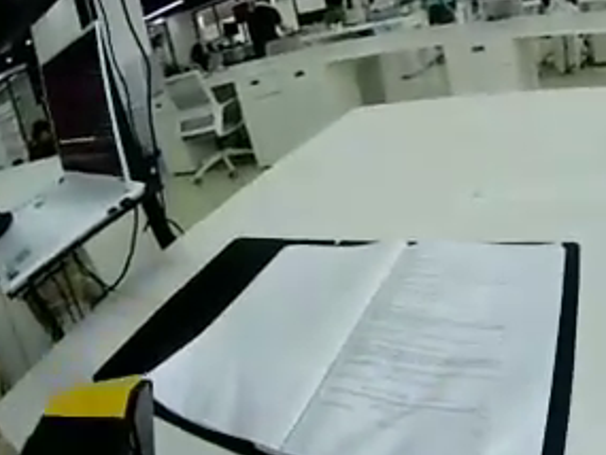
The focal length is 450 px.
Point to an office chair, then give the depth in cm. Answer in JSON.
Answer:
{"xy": [209, 118], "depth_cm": 328.3}

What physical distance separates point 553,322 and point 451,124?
64.9cm

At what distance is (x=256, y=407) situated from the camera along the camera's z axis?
369 millimetres

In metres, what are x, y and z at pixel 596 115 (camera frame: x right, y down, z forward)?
(0.572, -0.220, 0.729)

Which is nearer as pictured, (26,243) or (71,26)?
(26,243)

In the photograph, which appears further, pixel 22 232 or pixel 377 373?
pixel 22 232

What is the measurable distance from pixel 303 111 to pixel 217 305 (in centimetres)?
240.2

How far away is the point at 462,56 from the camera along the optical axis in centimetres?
222.5

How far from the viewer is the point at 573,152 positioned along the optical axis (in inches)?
24.48

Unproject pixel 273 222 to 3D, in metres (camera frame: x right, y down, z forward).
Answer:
(-0.048, -0.008, 0.718)

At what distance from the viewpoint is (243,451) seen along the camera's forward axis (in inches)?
13.32

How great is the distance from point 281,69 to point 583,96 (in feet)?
7.306

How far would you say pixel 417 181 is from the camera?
0.694 meters

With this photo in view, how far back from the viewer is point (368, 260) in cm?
51.9

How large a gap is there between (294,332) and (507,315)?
208 millimetres

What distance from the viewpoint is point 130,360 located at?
1.624 ft

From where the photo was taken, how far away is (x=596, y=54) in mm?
3764

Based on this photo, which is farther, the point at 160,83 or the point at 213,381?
the point at 160,83
